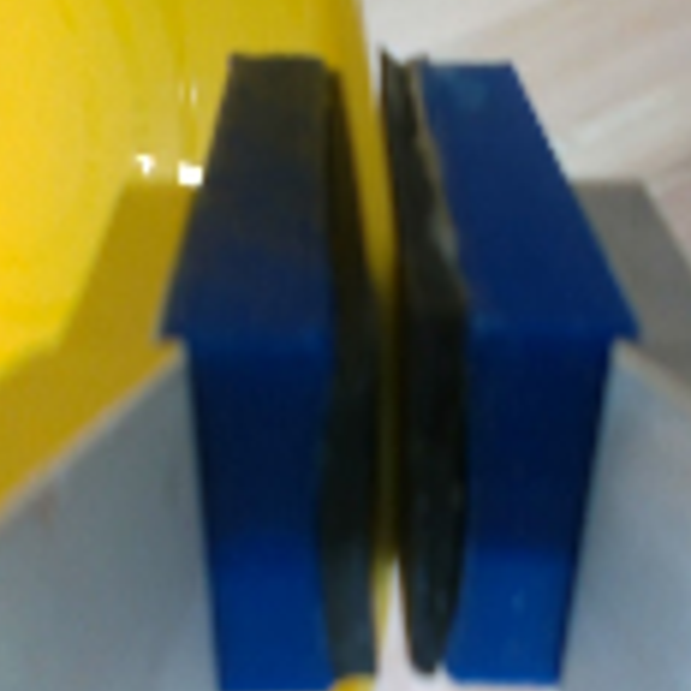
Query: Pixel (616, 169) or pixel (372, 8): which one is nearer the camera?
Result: pixel (372, 8)
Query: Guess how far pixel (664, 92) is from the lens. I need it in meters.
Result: about 0.284m
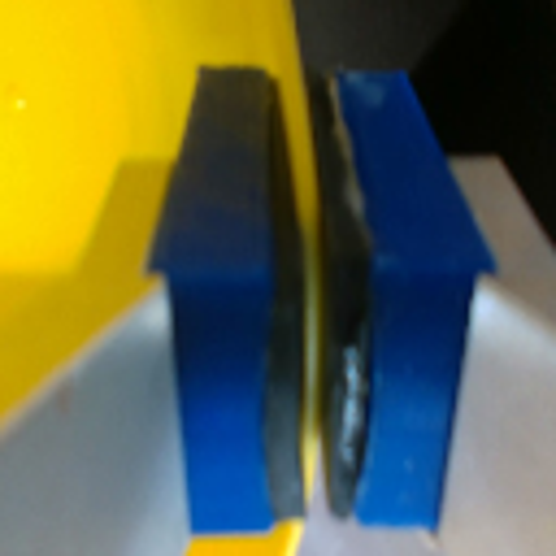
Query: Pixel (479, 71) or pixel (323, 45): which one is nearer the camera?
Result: pixel (479, 71)
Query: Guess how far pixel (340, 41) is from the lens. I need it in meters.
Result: about 0.450m
